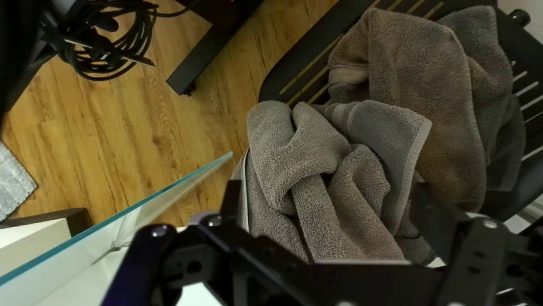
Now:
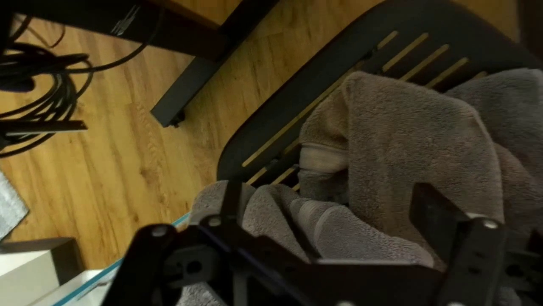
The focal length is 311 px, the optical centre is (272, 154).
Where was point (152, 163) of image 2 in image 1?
[165, 132]
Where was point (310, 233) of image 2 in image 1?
[344, 122]
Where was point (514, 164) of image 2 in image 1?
[478, 66]
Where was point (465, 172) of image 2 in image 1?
[447, 70]
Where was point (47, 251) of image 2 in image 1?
[62, 219]
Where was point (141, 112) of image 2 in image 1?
[154, 84]
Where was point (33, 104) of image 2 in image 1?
[122, 39]
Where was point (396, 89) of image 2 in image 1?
[400, 17]
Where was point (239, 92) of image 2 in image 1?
[246, 62]
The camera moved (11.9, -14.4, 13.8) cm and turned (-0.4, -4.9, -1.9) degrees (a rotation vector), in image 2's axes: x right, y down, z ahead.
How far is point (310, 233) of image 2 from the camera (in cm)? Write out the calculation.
In image 1: (344, 122)
Lens distortion: small
Corrected for the turn = (344, 122) rotated by (0.4, 4.9, 1.9) degrees = (374, 122)
Shift in y = 122 - 233 = -111 px
Pixels from centre = 122 - 154 = -32 px
Depth = (focal length * move down - pixels from centre * move ahead) / shift = (311 * (-14.4) - (-32) * 13.8) / (-111) = (-4478.4 - (-441.6)) / (-111) = -4036.8 / (-111) = 36.4 cm
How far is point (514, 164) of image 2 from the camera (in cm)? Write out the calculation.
In image 1: (478, 66)
Lens distortion: small
Corrected for the turn = (478, 66) rotated by (0.4, 4.9, 1.9) degrees = (522, 66)
Shift in y = 66 - 164 = -98 px
Pixels from centre = 66 - 154 = -88 px
Depth = (focal length * move down - pixels from centre * move ahead) / shift = (311 * (-14.4) - (-88) * 13.8) / (-98) = (-4478.4 - (-1214.4)) / (-98) = -3264 / (-98) = 33.3 cm
